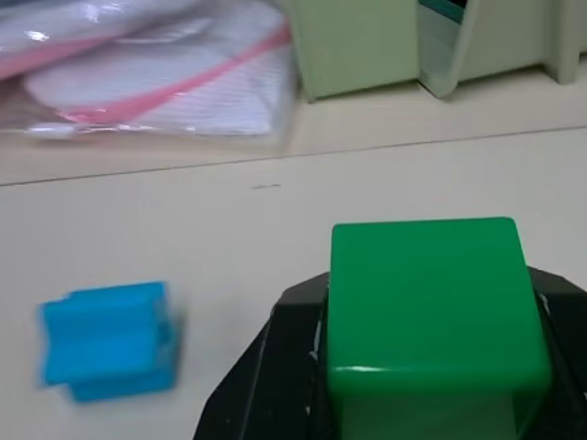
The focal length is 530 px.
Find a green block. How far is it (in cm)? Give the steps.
Location: (428, 329)
Edges: (328, 343), (543, 334)
Size in pixels = √((543 − 328)² + (343 − 334)²) = 215 px
Real size ≈ 2.8 cm
Distance = focal length × real size / size in pixels = 530 × 2.8 / 215 = 6.9 cm
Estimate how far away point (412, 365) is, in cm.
6.6
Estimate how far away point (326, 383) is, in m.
0.067
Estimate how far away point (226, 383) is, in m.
0.063
